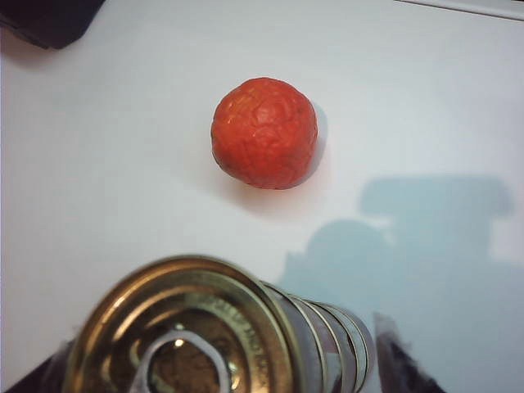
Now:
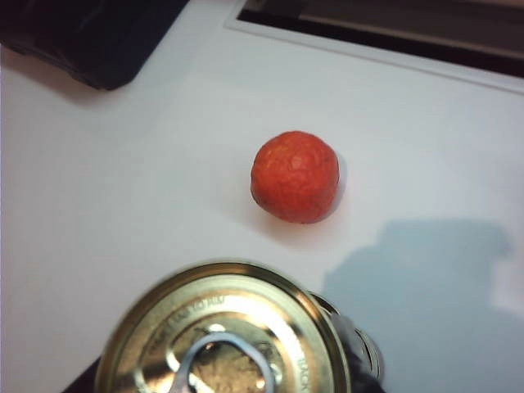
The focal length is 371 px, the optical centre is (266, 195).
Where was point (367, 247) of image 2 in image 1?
[350, 213]
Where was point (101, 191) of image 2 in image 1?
[54, 164]
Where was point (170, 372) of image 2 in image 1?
moved
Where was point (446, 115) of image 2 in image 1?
[439, 53]
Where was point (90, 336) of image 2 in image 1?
[48, 325]
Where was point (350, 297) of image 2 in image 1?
[332, 270]
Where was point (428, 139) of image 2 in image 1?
[419, 84]
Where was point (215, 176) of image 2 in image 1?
[178, 140]
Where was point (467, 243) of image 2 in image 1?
[465, 202]
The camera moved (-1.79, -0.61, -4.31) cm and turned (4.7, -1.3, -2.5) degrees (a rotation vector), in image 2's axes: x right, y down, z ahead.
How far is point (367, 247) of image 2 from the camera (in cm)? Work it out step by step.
In image 1: (350, 213)
Lens distortion: small
Corrected for the turn = (350, 213) rotated by (-4.7, 1.3, 2.5) degrees = (358, 248)
Disparity in x = 358 − 367 = -9 px, too small to triangulate
Depth by eye ≈ 30.0 cm
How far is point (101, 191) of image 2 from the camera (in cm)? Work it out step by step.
In image 1: (54, 164)
Lens distortion: small
Corrected for the turn = (54, 164) rotated by (-4.7, 1.3, 2.5) degrees = (67, 186)
Disparity in x = 67 − 101 = -34 px
Pixels from centre = 67 − 266 = -199 px
Depth = (focal length × move right − pixels from centre × move ahead) / disparity = (371 × (-1.79) − (-199) × (-4.31)) / (-34) = (-664.09 − 857.69) / (-34) = -1521.78 / (-34) = 44.8 cm
